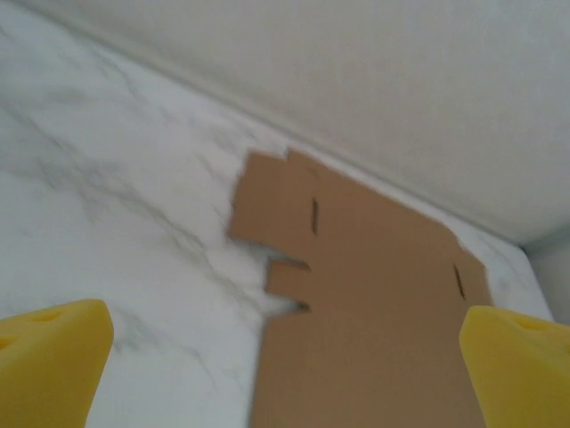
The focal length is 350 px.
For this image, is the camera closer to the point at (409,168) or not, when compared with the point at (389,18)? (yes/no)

No.

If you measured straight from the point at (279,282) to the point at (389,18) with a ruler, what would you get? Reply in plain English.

I'd say 354 millimeters.

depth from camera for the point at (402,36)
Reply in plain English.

It's about 451 millimeters away.

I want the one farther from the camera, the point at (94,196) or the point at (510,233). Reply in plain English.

It's the point at (510,233).

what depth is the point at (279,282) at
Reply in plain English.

Close to 399 millimeters.

